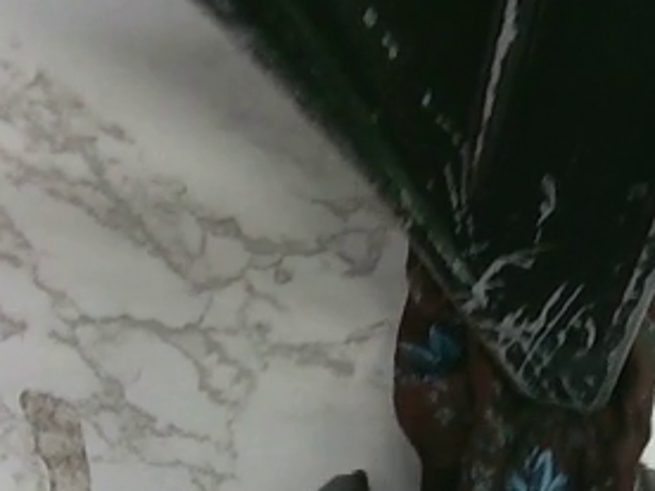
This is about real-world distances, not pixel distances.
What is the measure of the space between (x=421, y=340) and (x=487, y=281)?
24 millimetres

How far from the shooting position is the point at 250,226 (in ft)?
0.49

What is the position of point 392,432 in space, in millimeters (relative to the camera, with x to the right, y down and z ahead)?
(10, 30, 149)

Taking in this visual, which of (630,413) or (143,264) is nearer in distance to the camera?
(630,413)

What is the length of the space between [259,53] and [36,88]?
6.6 cm

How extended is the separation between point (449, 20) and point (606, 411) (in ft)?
0.18

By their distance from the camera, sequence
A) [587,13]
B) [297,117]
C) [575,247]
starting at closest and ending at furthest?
[587,13] < [575,247] < [297,117]

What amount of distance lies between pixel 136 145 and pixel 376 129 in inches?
2.21

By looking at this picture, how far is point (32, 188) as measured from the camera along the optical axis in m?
0.16

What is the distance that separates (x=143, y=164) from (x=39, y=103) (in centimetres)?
1.8

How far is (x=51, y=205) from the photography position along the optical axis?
6.15 inches

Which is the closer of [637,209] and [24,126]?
[637,209]

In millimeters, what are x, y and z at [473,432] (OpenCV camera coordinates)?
(20, 26, 128)

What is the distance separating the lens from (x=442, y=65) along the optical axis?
102 millimetres

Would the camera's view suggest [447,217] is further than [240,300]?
No

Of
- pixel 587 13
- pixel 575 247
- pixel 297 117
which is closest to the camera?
pixel 587 13

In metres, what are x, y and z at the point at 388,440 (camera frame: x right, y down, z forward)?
(0.010, 0.031, 0.149)

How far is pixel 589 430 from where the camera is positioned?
121 millimetres

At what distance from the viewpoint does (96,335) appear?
0.16 m

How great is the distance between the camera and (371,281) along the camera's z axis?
147mm

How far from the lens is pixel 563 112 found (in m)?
0.10

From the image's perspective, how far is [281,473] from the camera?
0.504ft

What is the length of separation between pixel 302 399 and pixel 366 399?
0.034 feet
